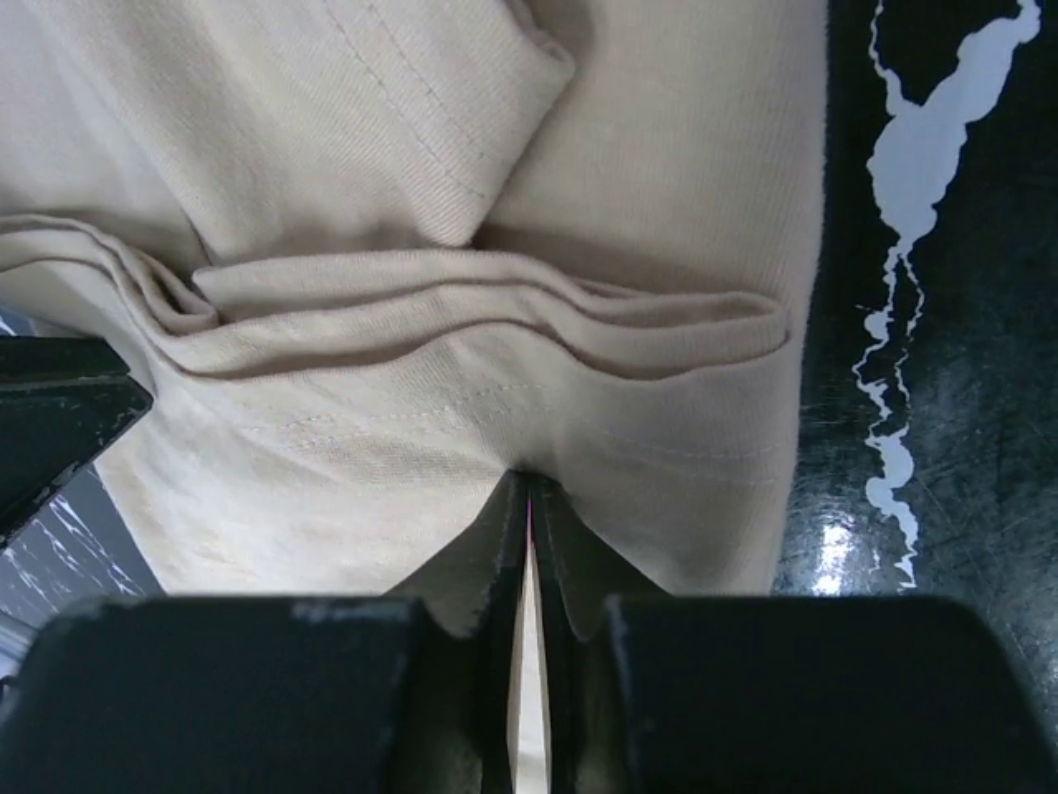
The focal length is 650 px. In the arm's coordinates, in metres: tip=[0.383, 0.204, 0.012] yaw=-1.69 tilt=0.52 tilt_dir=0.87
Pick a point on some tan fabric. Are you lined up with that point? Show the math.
Tan fabric: at (248, 182)
Spot straight below the gripper: (528, 488)
Offset right in the image ≈ -0.055 m
Offset up in the image ≈ 0.066 m
Image right, in the arm's axes = (cos(yaw), sin(yaw)) = (cos(-1.69), sin(-1.69)) = (-0.119, -0.993)
Image up, in the arm's axes = (-sin(yaw), cos(yaw)) = (0.993, -0.119)
Move = offset right · image right + offset up · image up = -0.055 · (-0.119, -0.993) + 0.066 · (0.993, -0.119) = (0.072, 0.047) m
Target = tip + move = (0.383, 0.204) + (0.072, 0.047) = (0.455, 0.251) m
Length of the move = √(0.072² + 0.047²) = 0.086 m
Lined up (within 0.02 m)? 0.086 ≥ 0.02, so no
